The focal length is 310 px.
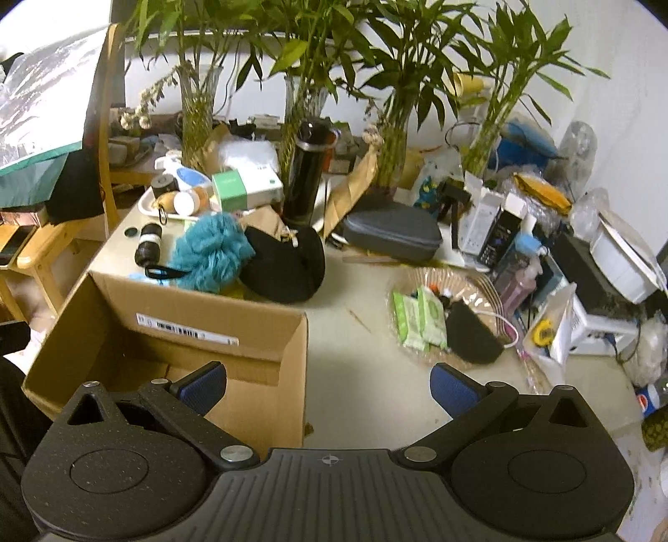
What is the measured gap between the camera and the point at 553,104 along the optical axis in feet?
2.983

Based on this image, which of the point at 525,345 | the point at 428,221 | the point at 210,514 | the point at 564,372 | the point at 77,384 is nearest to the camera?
the point at 210,514

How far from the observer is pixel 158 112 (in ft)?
3.398

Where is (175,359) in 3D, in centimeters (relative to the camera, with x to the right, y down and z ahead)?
(-20.8, 9.4, 37.9)

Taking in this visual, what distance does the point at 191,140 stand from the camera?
655 mm

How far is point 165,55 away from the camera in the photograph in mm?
868

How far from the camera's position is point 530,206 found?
680mm

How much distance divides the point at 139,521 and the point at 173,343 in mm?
360

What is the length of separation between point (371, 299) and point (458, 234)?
1.056 feet

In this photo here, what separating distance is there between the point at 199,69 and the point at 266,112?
60.2cm

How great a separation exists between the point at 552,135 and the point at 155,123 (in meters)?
1.695

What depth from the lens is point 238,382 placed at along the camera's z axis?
0.404 m

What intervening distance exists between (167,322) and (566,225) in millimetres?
822

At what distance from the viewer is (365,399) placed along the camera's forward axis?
1.449 ft

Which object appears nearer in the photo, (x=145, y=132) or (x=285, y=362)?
(x=285, y=362)

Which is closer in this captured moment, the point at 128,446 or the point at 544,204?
the point at 128,446

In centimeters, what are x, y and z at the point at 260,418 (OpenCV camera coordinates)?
(-9.2, 16.7, 37.8)

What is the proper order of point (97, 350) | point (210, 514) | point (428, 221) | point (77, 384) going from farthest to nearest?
point (428, 221) → point (97, 350) → point (77, 384) → point (210, 514)

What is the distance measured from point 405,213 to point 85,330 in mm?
623

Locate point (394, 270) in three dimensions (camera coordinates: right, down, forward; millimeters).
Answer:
(134, -41, 648)

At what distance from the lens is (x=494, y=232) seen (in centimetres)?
64.8

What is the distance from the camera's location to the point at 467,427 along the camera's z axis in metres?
0.065
